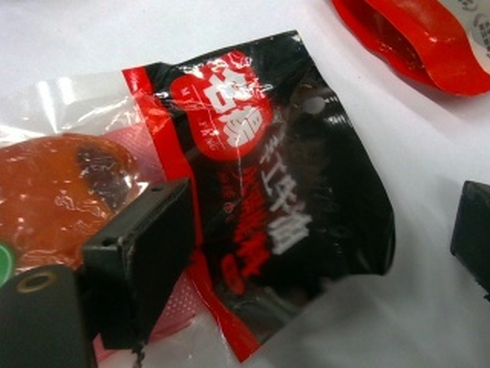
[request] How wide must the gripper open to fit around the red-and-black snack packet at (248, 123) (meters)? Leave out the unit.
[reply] 0.052
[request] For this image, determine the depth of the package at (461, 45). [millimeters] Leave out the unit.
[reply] 116
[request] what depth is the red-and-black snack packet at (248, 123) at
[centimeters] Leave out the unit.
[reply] 10.6
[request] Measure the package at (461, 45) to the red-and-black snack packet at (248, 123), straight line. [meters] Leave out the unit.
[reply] 0.079
